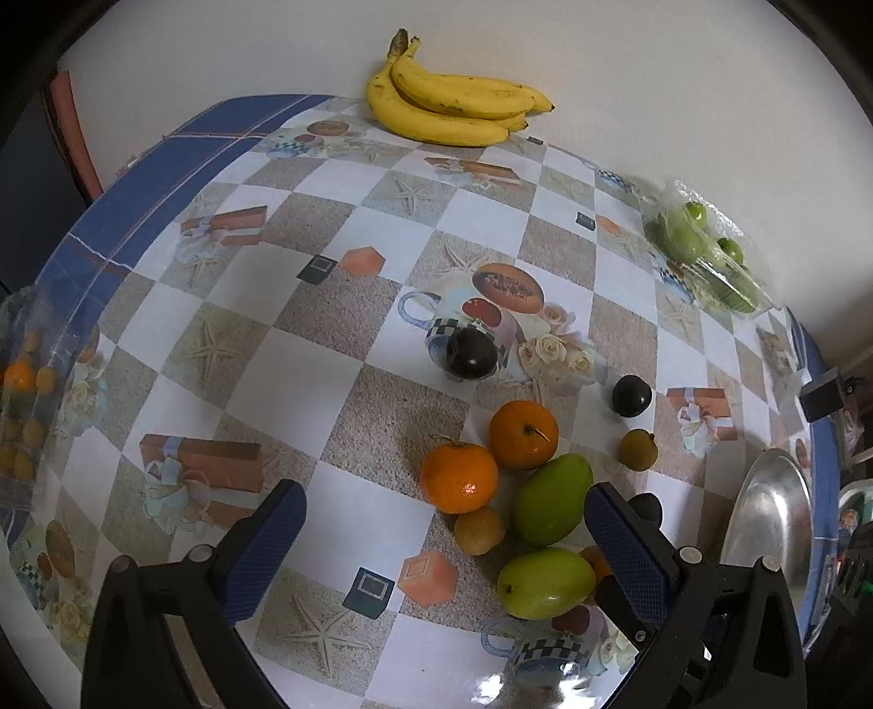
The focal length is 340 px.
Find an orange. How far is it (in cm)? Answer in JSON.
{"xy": [459, 473], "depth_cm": 14.4}
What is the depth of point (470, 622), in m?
0.144
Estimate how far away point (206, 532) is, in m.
0.138
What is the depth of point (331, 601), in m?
0.138
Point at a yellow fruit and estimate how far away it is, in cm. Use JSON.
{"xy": [480, 530], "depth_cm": 14.5}
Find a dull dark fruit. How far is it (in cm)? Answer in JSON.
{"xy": [632, 395], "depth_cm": 19.0}
